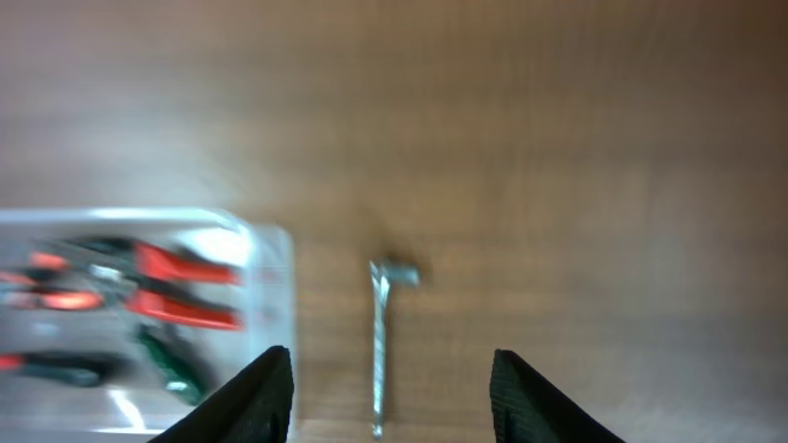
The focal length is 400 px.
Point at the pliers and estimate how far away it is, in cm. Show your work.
Location: (132, 270)
Opposite edges: (120, 302), (127, 237)
Size in the image = sqrt((127 - 120)^2 + (302 - 237)^2) = 65 px
Actual size ≈ 4.7 cm
Depth = focal length * actual size / size in the image = 400 * 4.7 / 65 = 28.9 cm
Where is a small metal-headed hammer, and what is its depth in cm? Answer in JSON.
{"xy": [389, 272], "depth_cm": 28.6}
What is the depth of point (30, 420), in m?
0.314
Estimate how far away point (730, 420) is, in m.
0.269
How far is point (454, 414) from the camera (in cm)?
28.5
